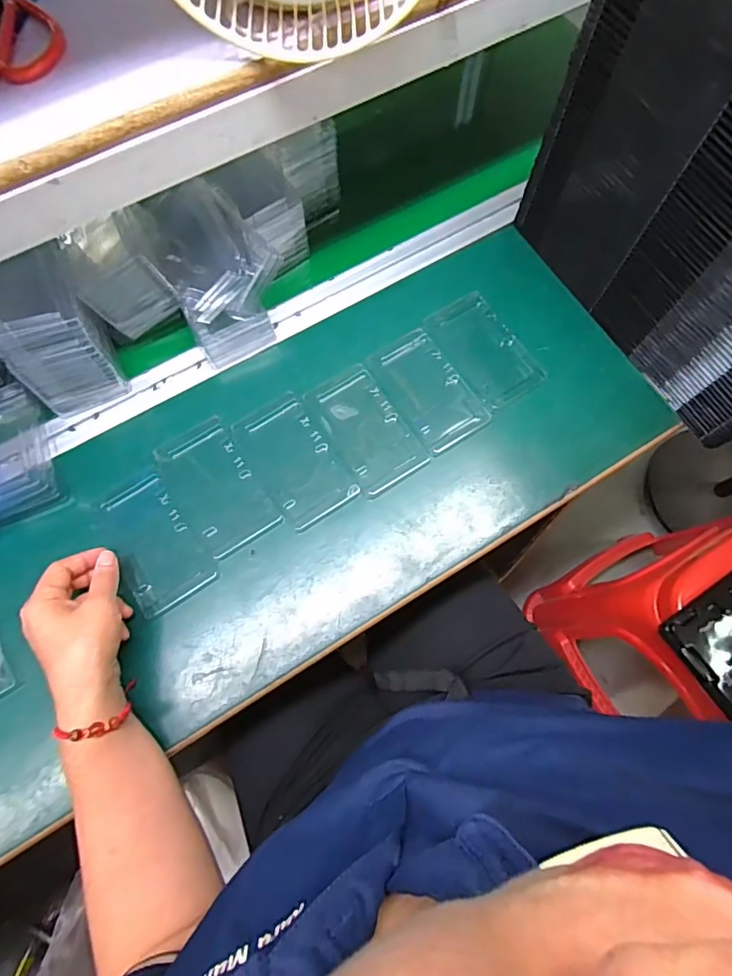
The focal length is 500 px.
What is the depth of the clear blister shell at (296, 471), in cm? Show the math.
Endpoints: (260, 412), (327, 516)
Physical size ≈ 12.1 cm
Size in pixels = √((327 − 260)² + (516 − 412)²) = 124 px
Distance = focal length × physical size / size in pixels = 500 × 12.1 / 124 = 48.8 cm
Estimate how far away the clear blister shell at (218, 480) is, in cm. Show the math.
Endpoints: (182, 435), (249, 543)
Physical size ≈ 12.2 cm
Size in pixels = √((249 − 182)² + (543 − 435)²) = 127 px
Distance = focal length × physical size / size in pixels = 500 × 12.2 / 127 = 48.0 cm
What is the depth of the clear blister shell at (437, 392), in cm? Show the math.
Endpoints: (393, 344), (465, 438)
Physical size ≈ 12.2 cm
Size in pixels = √((465 − 393)² + (438 − 344)²) = 118 px
Distance = focal length × physical size / size in pixels = 500 × 12.2 / 118 = 51.7 cm
